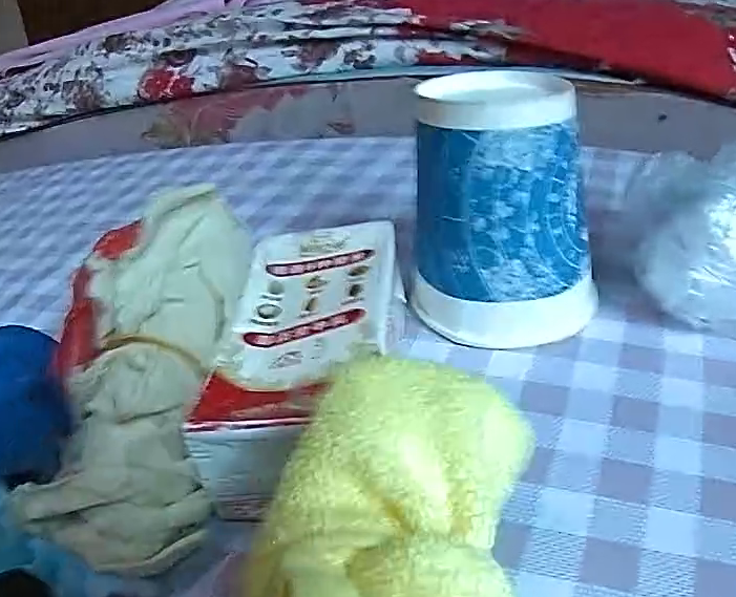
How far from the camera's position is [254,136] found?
56.5 centimetres

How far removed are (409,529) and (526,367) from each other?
0.111 m

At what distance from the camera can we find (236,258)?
188 millimetres

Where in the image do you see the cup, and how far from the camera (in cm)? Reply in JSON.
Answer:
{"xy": [499, 205], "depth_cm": 19.9}

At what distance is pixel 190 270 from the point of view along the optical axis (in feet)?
0.560

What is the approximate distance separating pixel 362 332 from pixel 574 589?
0.088m

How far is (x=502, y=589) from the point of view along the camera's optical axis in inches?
3.90

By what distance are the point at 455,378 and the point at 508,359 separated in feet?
0.296

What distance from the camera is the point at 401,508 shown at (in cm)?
11.1

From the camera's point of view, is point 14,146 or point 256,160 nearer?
point 256,160

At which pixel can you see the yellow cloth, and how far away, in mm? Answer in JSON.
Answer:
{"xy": [399, 519], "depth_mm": 110}

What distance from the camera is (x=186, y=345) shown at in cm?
16.3

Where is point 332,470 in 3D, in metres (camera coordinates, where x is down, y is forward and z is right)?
(0.032, 0.119, -0.007)

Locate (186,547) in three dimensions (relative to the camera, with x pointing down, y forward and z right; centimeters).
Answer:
(6.2, 15.2, -4.8)

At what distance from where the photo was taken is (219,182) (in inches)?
16.61

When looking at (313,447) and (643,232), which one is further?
(643,232)

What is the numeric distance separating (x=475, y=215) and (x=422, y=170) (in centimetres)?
2.6

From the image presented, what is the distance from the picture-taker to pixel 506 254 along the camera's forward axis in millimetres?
206

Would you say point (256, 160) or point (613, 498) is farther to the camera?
point (256, 160)
